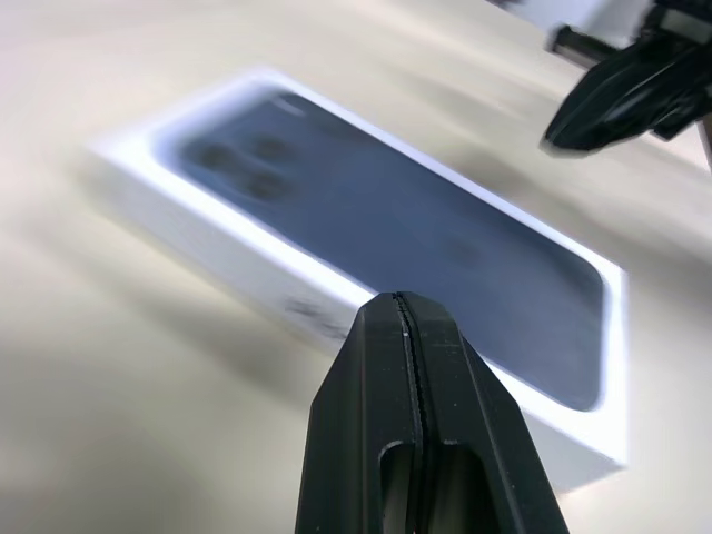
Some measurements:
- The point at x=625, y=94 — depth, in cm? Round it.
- 17 cm.
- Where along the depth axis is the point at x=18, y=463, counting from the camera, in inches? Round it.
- 4 in.
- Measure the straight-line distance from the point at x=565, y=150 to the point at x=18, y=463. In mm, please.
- 190 mm.
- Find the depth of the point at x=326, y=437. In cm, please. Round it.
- 6 cm.
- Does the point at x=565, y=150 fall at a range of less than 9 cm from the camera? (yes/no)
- No.
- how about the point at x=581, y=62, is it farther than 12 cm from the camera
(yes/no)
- Yes.
